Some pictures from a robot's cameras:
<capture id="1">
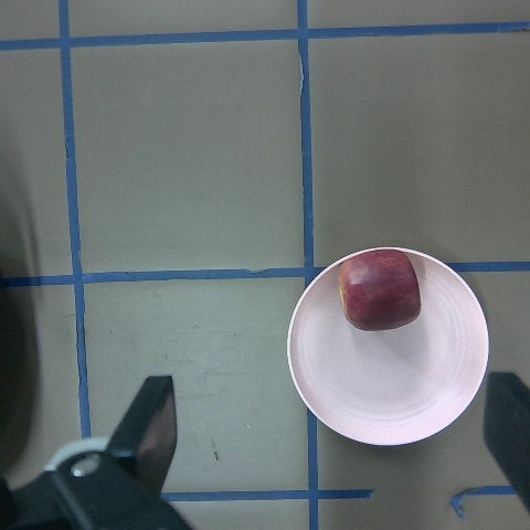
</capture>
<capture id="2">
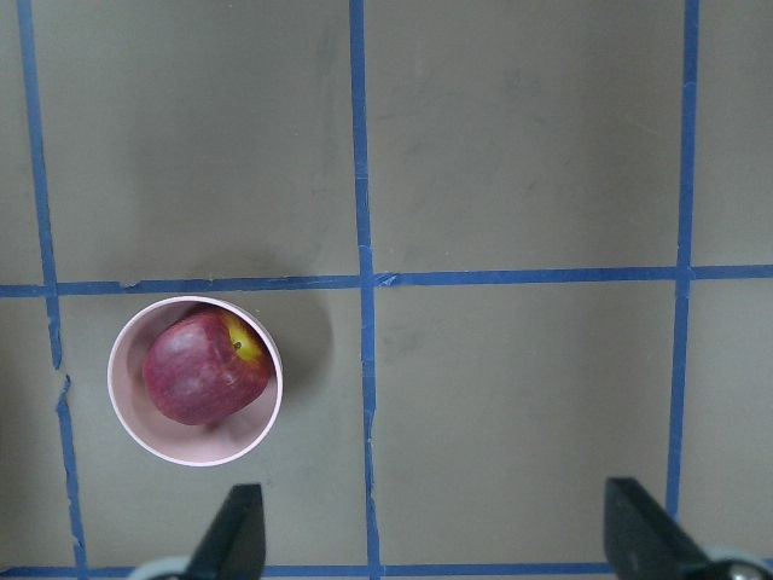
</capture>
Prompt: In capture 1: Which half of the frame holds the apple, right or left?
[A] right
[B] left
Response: [A] right

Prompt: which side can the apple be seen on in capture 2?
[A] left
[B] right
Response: [A] left

